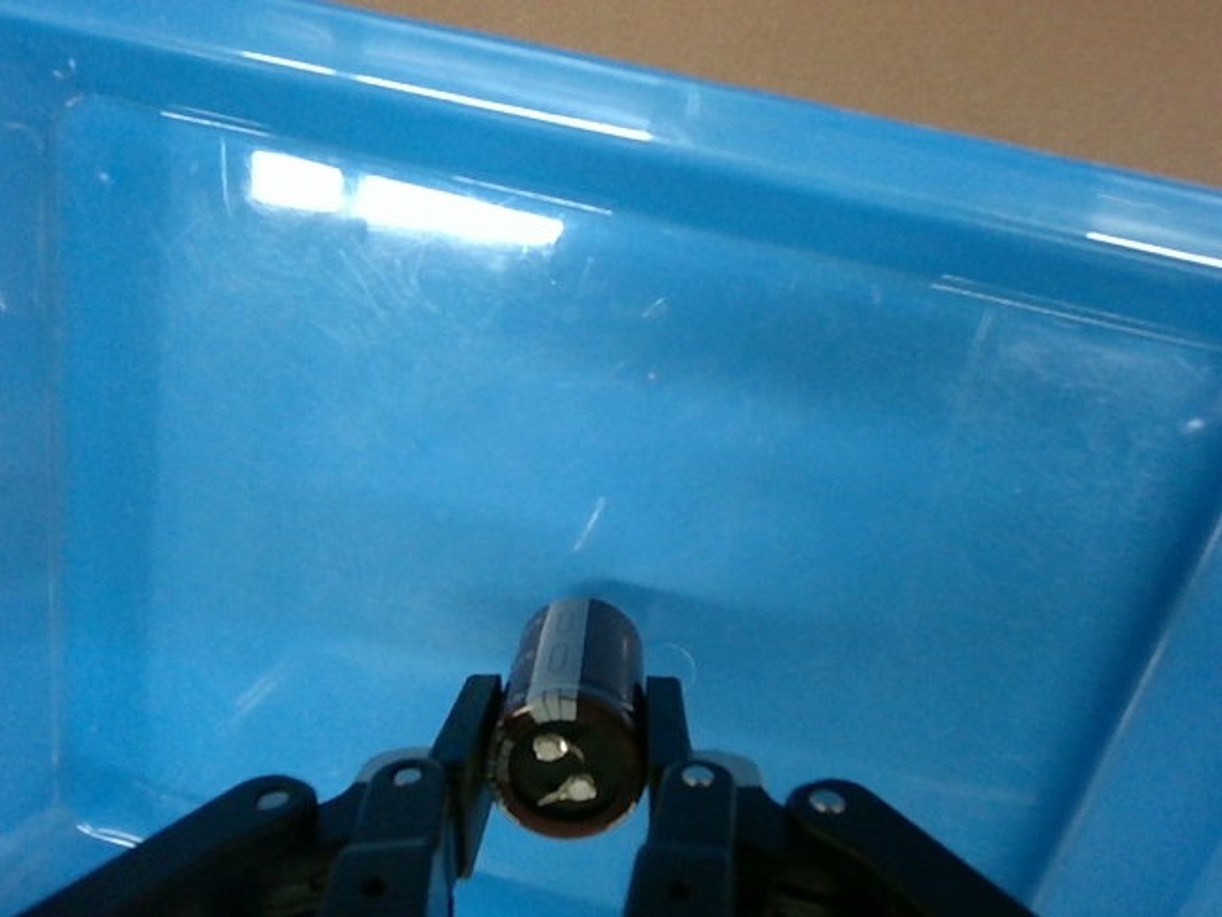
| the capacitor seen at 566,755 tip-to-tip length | 0.051 m |
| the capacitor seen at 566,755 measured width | 0.025 m |
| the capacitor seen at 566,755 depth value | 0.132 m |
